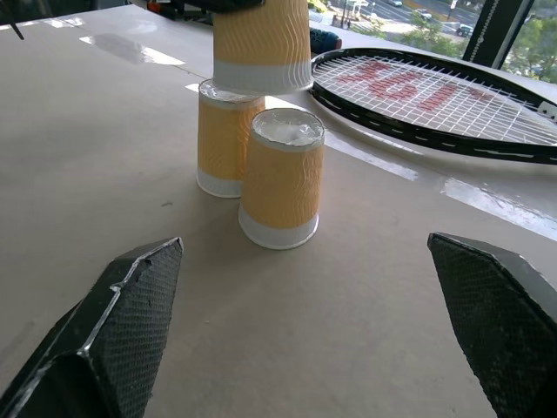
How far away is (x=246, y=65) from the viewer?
0.741 ft

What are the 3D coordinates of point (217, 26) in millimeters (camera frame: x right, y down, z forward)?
(-37, -120, 221)

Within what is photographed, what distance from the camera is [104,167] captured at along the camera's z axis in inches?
12.72

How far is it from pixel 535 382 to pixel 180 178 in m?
0.296

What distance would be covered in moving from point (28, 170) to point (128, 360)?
1.067 feet

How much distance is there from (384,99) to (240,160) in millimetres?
253

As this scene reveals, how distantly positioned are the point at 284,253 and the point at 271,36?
0.149 metres

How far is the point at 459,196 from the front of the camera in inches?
12.48

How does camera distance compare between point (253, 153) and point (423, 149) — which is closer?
point (253, 153)

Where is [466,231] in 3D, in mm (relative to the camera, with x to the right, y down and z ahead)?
(160, 18, 282)

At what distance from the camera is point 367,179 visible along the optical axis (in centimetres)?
33.0

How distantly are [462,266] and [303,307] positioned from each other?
5.95 inches

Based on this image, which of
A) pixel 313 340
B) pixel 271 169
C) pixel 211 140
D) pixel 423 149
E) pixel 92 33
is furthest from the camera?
pixel 92 33

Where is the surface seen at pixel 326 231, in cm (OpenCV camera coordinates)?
(4.2, 1.7, 27.7)

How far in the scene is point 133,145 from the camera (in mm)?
352

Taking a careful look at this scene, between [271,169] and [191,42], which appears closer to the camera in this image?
[271,169]

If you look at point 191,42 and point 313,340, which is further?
point 191,42

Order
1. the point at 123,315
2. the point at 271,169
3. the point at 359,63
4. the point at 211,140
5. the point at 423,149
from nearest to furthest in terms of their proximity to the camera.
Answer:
1. the point at 123,315
2. the point at 271,169
3. the point at 211,140
4. the point at 423,149
5. the point at 359,63

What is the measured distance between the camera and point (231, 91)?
0.237 metres

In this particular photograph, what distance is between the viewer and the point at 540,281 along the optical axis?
6.7cm

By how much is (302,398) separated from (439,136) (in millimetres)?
305

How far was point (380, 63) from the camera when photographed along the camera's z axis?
0.544 meters

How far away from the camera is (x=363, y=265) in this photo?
0.253 meters
